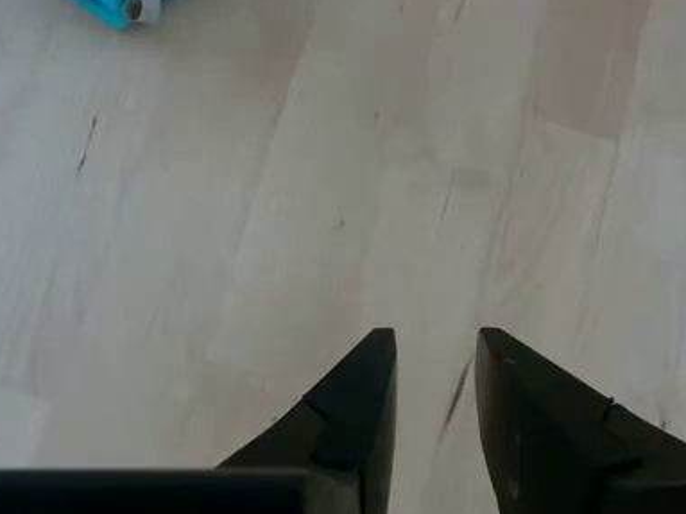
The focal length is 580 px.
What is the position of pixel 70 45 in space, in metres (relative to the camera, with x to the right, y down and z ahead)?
(-0.106, -0.082, 0.233)

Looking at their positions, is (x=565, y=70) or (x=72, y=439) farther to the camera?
(x=565, y=70)

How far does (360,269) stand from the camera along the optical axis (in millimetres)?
230

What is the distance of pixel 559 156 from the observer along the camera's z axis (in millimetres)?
243

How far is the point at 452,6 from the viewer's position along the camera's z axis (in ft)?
0.81

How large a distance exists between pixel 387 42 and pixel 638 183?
0.12 metres

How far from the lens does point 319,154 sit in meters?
0.23

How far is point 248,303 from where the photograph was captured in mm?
225

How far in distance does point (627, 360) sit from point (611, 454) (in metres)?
0.20

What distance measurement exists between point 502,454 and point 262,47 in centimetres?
19.9

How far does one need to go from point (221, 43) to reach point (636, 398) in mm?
224

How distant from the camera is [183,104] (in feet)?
0.76

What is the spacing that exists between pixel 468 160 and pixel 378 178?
0.04 metres

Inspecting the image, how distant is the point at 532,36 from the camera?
0.817 ft

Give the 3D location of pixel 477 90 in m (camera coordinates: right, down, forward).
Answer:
(0.057, -0.071, 0.244)

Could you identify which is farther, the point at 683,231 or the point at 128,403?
the point at 683,231

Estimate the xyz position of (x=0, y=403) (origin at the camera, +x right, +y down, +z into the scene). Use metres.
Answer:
(-0.122, 0.053, 0.213)

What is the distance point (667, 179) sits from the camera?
9.65 inches

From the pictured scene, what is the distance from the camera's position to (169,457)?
0.705 feet

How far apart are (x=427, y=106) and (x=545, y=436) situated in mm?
192
